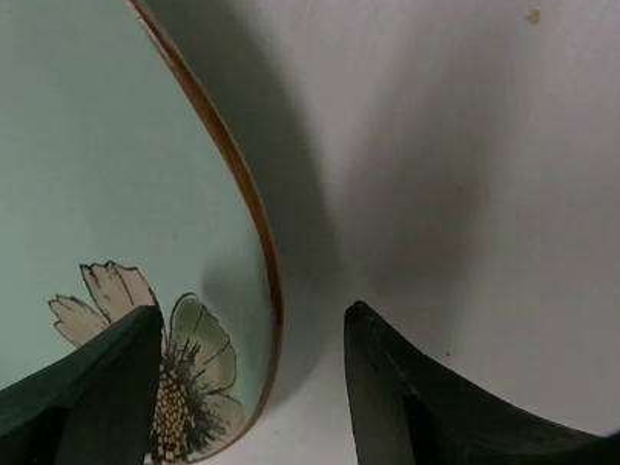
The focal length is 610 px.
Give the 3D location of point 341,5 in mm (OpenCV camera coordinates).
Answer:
(6, -44, 118)

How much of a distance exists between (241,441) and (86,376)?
131 mm

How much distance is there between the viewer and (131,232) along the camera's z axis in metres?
0.166

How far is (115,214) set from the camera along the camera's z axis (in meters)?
0.165

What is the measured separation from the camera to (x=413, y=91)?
121mm

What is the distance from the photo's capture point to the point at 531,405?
0.152 meters

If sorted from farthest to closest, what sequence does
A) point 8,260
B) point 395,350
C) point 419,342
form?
1. point 8,260
2. point 419,342
3. point 395,350

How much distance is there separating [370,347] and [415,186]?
39mm

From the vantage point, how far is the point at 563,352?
0.140 m

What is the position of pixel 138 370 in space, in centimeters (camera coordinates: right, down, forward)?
(-3.4, 2.8, 11.9)

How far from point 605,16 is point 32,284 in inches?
7.10

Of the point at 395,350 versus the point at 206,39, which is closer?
the point at 395,350

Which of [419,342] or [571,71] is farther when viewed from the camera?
[419,342]

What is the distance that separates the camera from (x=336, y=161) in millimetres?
137

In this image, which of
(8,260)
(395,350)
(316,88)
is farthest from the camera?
(8,260)

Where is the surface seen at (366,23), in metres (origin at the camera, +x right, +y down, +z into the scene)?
(0.011, -0.040, 0.118)

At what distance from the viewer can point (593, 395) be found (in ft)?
0.468

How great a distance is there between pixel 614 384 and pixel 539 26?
82mm

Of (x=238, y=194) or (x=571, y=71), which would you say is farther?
(x=238, y=194)

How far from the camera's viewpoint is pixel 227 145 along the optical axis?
13.4 cm

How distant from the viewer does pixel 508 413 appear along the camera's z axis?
8.1 centimetres

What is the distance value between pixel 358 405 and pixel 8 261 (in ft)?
0.450

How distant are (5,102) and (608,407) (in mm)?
171
